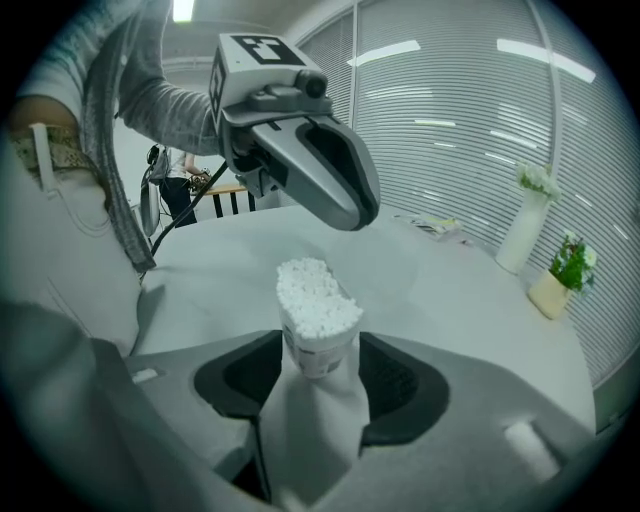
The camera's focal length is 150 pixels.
Q1. Estimate depth: the spot at (428, 151). I need it in cm.
A1. 57.3 centimetres

Q2. Is it the case that the cotton swab container located at (318, 323) is closer to the camera than the spot at (265, 318)? Return a boolean.
A2. true

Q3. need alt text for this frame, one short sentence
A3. A gripper holds a tub of cotton swabs over a white table while a person holds a second gripper nearby.

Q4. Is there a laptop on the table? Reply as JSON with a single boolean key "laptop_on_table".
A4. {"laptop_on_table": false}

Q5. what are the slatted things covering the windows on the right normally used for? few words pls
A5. blocking light and giving privacy

